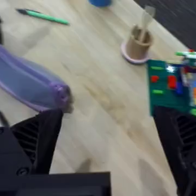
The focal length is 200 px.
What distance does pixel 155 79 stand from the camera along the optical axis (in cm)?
49.9

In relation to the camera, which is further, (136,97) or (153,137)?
(136,97)

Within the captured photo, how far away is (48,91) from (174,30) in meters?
1.638

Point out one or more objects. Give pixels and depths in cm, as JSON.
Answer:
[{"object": "bag", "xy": [26, 79], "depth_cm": 38.8}]

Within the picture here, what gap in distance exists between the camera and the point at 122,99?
0.484 metres

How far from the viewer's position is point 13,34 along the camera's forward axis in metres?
0.530

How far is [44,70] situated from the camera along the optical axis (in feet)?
1.328

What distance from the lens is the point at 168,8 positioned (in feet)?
6.000

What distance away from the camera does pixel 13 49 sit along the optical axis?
1.682 ft

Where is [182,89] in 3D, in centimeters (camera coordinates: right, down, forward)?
(20.7, -2.1, 48.1)

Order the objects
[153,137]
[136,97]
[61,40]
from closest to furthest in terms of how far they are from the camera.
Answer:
[153,137] < [136,97] < [61,40]

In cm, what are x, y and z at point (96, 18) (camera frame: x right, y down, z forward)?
(-0.5, -23.1, 57.8)

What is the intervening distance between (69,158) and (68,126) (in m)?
0.069

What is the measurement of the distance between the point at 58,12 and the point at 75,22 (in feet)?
0.195

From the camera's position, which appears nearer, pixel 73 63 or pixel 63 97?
pixel 63 97

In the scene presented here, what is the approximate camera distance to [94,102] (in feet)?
1.556

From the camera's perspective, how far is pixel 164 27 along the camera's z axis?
1.718 metres
